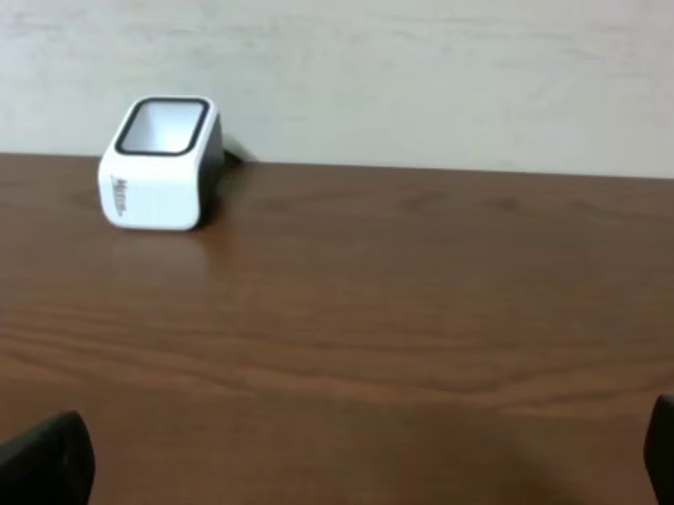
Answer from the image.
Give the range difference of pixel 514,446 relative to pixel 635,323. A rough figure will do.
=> -8 cm
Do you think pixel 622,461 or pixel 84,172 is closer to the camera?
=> pixel 622,461
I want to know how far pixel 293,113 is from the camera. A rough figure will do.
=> 57 cm
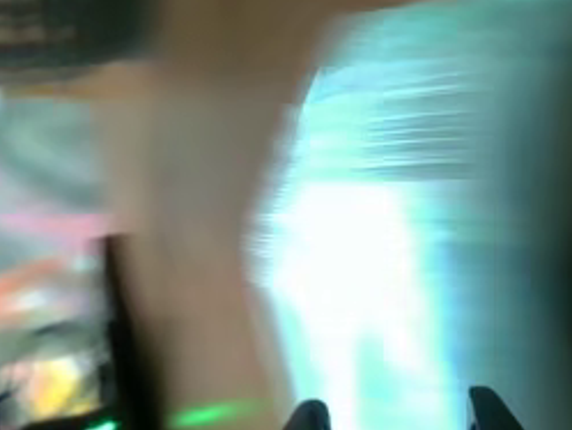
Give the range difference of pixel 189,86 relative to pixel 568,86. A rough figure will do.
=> 24 cm
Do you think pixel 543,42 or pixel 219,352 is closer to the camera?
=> pixel 543,42
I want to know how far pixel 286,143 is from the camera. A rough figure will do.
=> 24 cm
